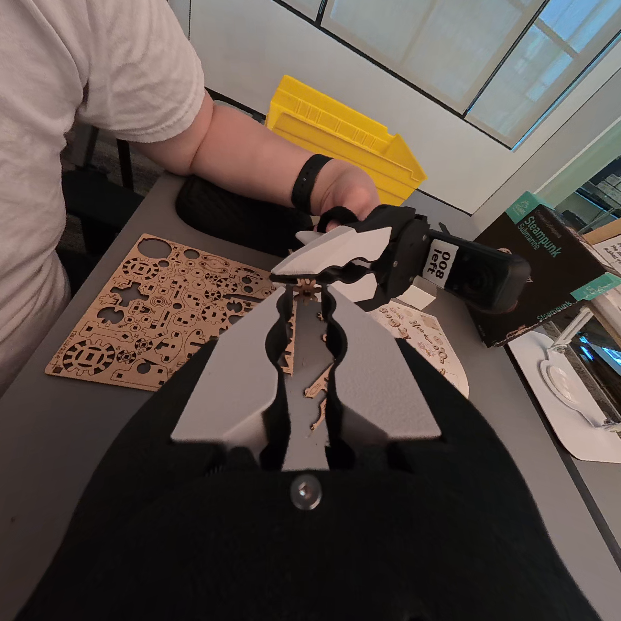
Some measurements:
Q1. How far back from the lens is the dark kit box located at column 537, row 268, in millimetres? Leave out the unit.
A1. 374

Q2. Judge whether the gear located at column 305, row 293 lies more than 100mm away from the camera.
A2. yes

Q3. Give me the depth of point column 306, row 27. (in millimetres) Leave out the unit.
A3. 1992

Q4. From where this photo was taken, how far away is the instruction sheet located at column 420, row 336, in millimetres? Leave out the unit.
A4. 355

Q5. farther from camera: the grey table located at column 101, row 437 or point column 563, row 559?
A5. point column 563, row 559

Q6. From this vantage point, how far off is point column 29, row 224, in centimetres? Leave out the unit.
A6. 20.0

